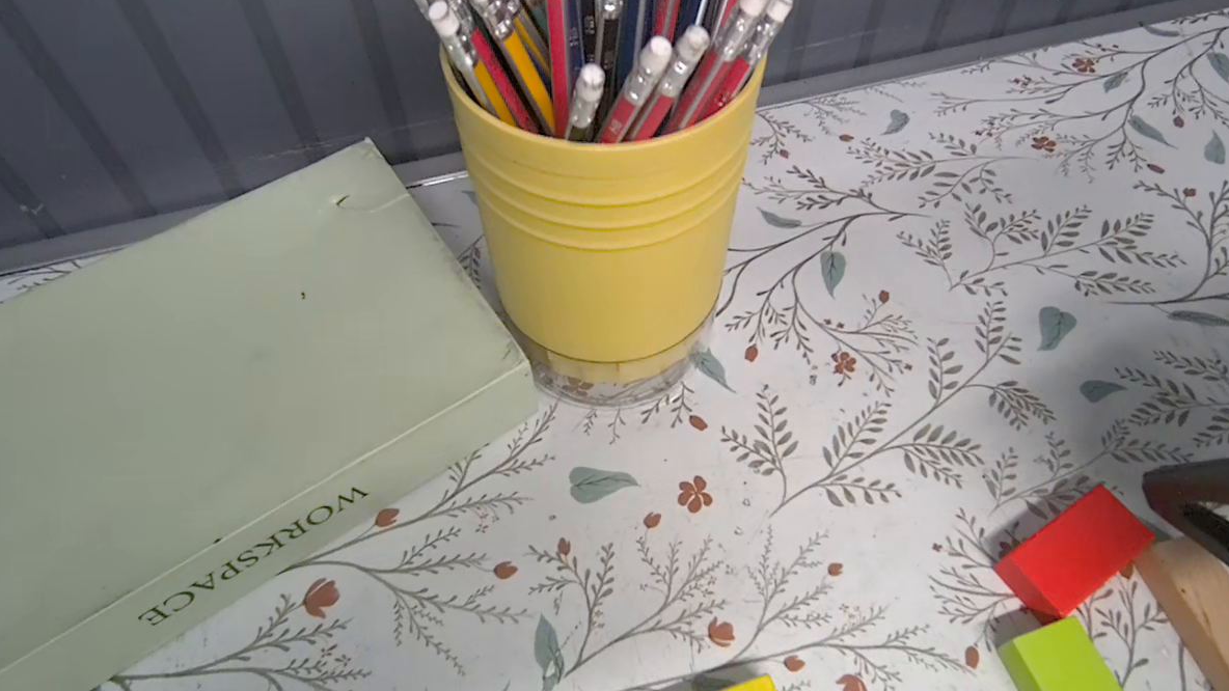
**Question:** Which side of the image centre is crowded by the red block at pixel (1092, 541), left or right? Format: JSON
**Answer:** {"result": "right"}

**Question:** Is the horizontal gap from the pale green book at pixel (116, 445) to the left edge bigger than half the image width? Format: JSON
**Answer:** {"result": "no"}

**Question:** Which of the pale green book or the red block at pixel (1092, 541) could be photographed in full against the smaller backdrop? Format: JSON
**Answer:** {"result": "the red block"}

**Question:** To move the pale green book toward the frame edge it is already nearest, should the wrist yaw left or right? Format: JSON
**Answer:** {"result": "right"}

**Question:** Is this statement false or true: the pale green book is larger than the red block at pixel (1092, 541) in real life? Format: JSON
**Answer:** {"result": "true"}

